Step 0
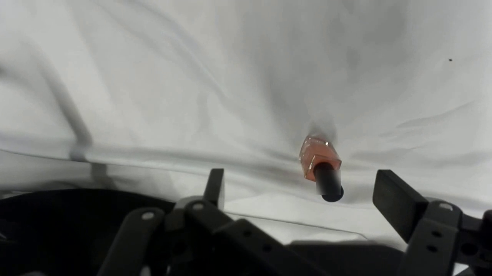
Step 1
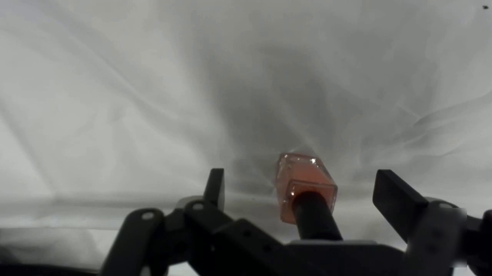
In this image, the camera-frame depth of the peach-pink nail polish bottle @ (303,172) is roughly 6.4 inches.
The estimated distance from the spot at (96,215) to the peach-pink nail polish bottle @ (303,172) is 5.8 inches.
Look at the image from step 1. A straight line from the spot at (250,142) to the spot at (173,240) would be 3.5 inches long.
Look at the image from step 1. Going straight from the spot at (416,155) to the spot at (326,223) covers 3.9 inches.
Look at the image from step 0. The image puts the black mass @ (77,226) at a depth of 9.9 inches.
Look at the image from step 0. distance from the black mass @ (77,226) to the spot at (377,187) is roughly 9.8 inches
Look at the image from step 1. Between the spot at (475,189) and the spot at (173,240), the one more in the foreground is the spot at (173,240).
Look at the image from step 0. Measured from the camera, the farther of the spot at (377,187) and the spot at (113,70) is the spot at (113,70).
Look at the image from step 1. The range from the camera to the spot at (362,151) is 7.3 inches.
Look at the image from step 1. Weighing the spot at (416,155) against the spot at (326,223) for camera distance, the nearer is the spot at (326,223).
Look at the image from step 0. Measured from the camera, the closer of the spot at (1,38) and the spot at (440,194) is the spot at (1,38).
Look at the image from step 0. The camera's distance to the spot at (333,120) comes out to 10.9 inches.
